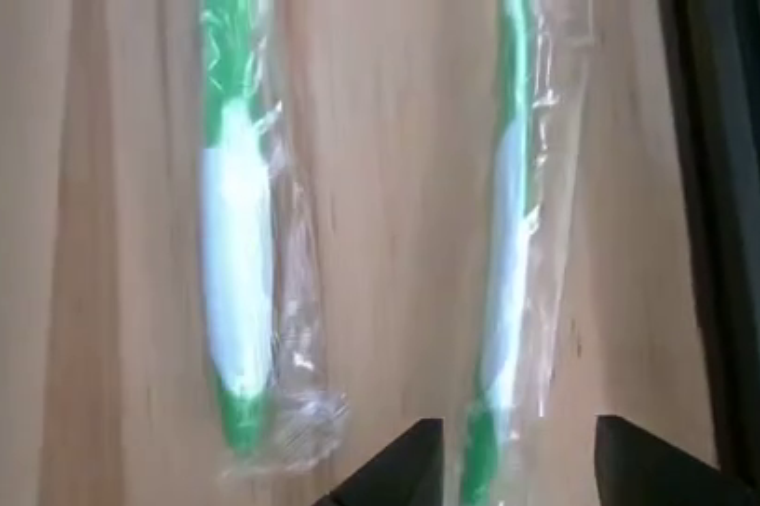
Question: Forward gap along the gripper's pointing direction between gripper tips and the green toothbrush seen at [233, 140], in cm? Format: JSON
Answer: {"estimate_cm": 4.4}

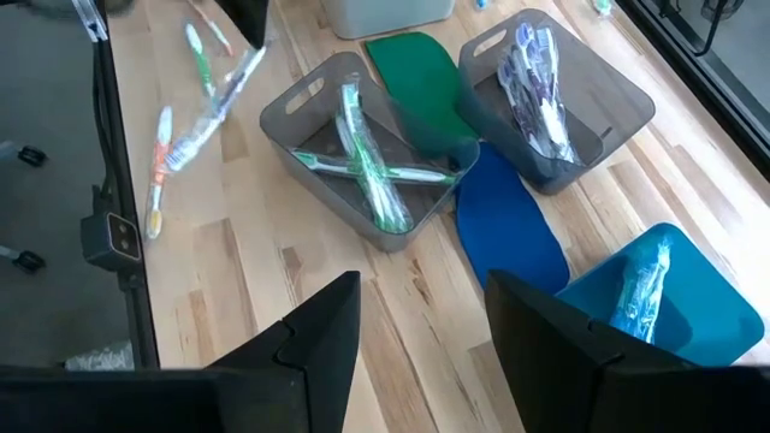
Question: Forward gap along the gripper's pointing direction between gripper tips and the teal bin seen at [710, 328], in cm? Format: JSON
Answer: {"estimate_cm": 22.7}

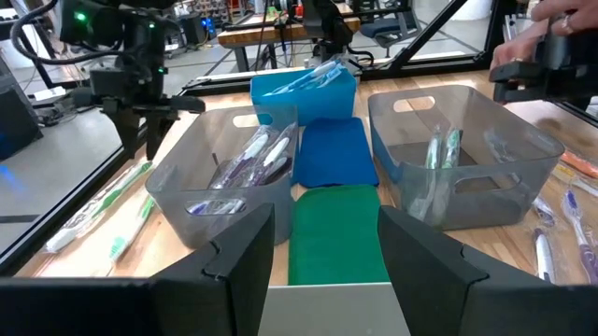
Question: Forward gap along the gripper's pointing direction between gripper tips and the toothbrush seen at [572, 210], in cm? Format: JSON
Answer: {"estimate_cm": 18.0}

